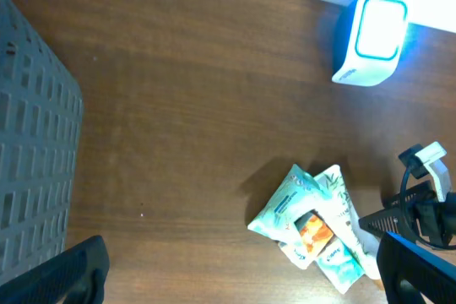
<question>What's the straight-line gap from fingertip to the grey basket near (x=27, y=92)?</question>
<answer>The gap from the gripper tips to the grey basket near (x=27, y=92) is around 0.234m.</answer>
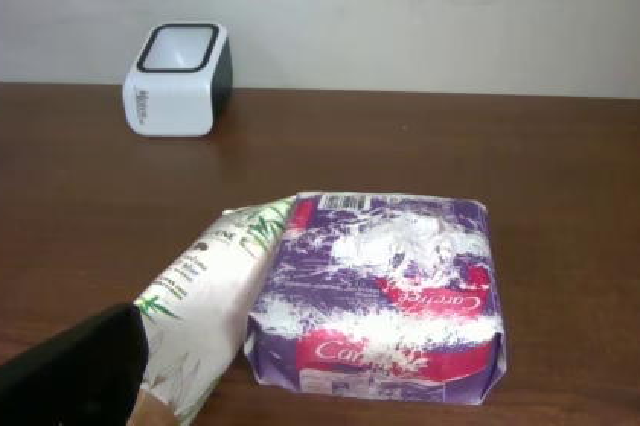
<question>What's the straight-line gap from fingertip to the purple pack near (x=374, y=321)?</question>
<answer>The gap from the gripper tips to the purple pack near (x=374, y=321) is around 0.154m.</answer>
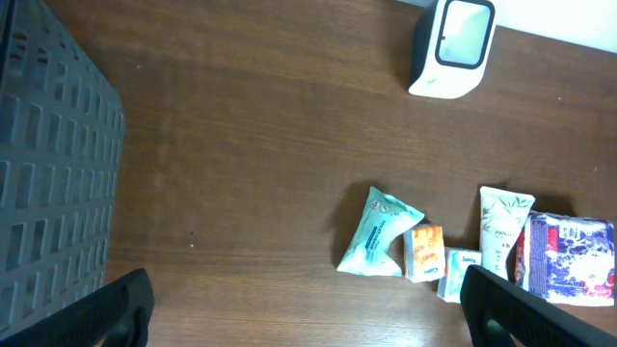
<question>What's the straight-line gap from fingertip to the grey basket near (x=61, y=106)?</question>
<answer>The gap from the gripper tips to the grey basket near (x=61, y=106) is around 0.231m.</answer>
